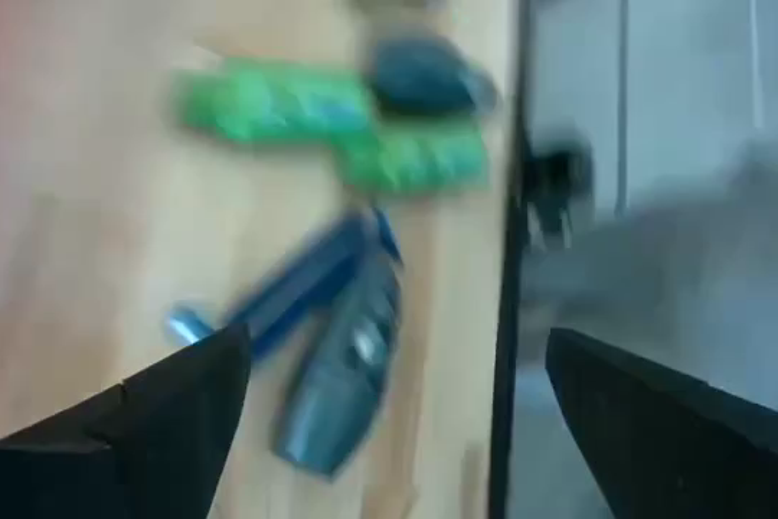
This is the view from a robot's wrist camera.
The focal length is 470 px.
Query: Can the hand, opened 3 in, get around the green PERT bottle near (273, 101)? Write 1 for yes and 0 for no.
Result: 1
Query: what length is the green PERT bottle near (273, 101)
Result: 4.5 in
Query: I want to know how far the green PERT bottle near (273, 101) is from the camera.
Result: 9.9 in
